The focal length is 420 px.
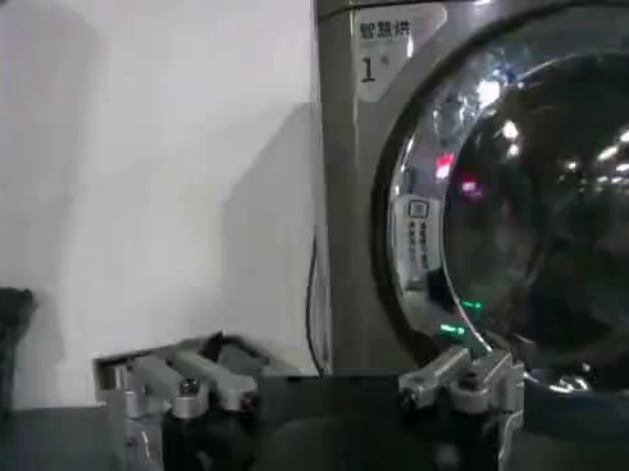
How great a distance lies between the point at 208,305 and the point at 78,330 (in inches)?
16.80

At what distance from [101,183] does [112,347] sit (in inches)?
20.48

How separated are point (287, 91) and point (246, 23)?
9.80 inches

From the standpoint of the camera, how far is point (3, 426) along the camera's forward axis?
117.9 centimetres

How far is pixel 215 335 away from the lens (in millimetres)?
1276

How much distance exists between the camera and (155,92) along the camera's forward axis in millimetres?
1301

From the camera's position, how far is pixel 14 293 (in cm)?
127.8

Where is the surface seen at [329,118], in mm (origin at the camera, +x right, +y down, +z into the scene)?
(20, -159, 576)

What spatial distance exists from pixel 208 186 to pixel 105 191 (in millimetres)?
329

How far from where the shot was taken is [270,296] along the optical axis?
1310 mm

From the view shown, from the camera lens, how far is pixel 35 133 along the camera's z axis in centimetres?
130.6

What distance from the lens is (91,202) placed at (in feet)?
4.278

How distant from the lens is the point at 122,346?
1.305m

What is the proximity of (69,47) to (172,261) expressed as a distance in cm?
75.5

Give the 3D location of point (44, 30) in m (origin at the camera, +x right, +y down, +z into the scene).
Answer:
(-0.862, -0.655, 1.299)

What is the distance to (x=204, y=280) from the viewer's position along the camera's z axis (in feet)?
4.289

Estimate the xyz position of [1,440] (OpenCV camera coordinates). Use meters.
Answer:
(-0.860, 0.566, 1.115)

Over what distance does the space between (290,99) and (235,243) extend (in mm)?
479
